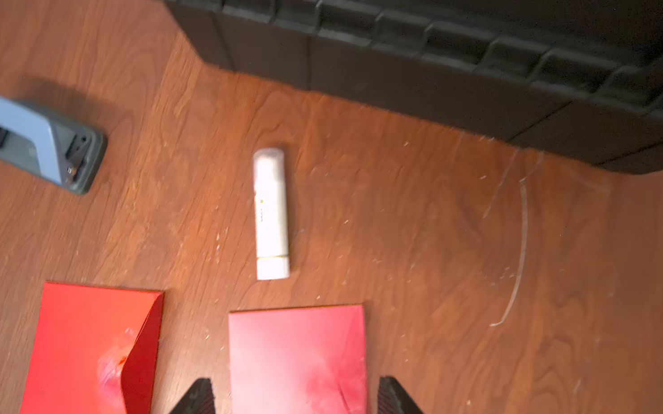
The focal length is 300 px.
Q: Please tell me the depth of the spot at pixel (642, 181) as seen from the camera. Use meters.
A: 0.272 m
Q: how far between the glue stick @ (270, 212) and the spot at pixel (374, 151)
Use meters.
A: 0.103 m
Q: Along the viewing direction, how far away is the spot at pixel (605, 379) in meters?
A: 0.246 m
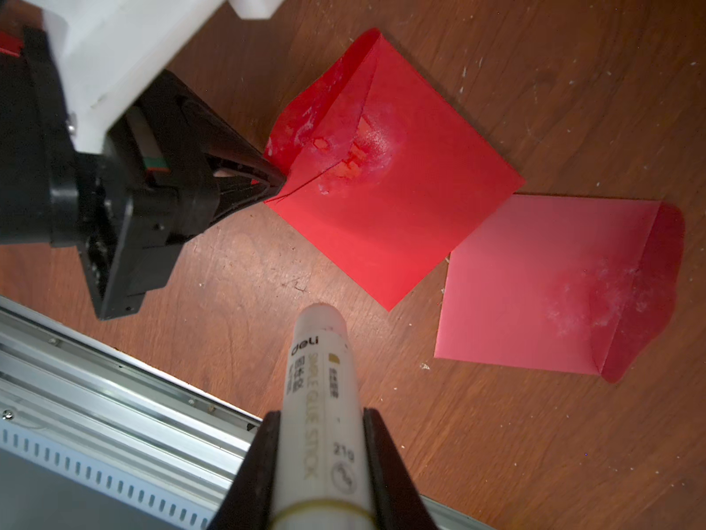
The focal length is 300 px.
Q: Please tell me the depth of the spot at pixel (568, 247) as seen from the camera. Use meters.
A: 0.231 m
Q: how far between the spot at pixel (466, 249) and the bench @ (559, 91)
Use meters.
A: 0.114 m
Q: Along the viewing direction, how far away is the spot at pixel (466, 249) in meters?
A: 0.243 m
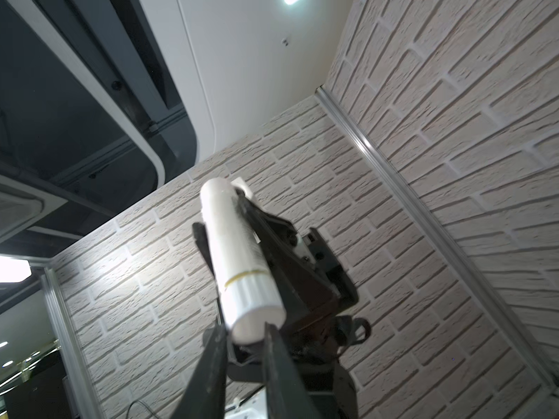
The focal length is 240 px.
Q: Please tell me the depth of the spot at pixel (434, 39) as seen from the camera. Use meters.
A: 0.528 m
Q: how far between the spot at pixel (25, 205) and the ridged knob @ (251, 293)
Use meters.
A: 2.269 m
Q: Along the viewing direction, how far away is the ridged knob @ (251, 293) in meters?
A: 0.091 m
